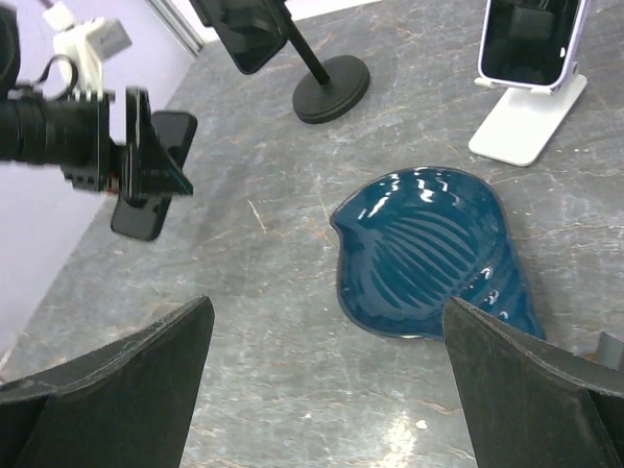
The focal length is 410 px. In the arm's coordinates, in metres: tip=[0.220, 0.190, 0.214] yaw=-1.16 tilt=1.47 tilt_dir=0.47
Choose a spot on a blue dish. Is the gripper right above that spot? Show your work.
Blue dish: at (423, 231)
Spot straight below the gripper: (454, 414)
Gap right in the picture ~ 0.002 m
Gap up in the picture ~ 0.154 m
Picture right, in the arm's axes = (cos(yaw), sin(yaw)) = (cos(-1.16), sin(-1.16)) = (0.399, -0.917)
Picture up, in the arm's axes = (-sin(yaw), cos(yaw)) = (0.917, 0.399)
Move = gap right * picture right + gap up * picture up = 0.002 * (0.399, -0.917) + 0.154 * (0.917, 0.399) = (0.142, 0.060) m
Target = tip + move = (0.220, 0.190) + (0.142, 0.060) = (0.362, 0.250) m
Distance to move = sqrt(0.142**2 + 0.060**2) = 0.154 m
Lined up (within 0.02 m)? 0.154 >= 0.02, so no
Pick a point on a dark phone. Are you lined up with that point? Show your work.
Dark phone: at (136, 219)
Spot straight below the gripper: (454, 414)
Gap right in the picture ~ -0.281 m
Gap up in the picture ~ 0.206 m
Picture right, in the arm's axes = (cos(yaw), sin(yaw)) = (cos(-1.16), sin(-1.16)) = (0.399, -0.917)
Picture up, in the arm's axes = (-sin(yaw), cos(yaw)) = (0.917, 0.399)
Move = gap right * picture right + gap up * picture up = -0.281 * (0.399, -0.917) + 0.206 * (0.917, 0.399) = (0.077, 0.340) m
Target = tip + move = (0.220, 0.190) + (0.077, 0.340) = (0.297, 0.530) m
Distance to move = sqrt(0.077**2 + 0.340**2) = 0.349 m
Lined up (within 0.02 m)? 0.349 >= 0.02, so no
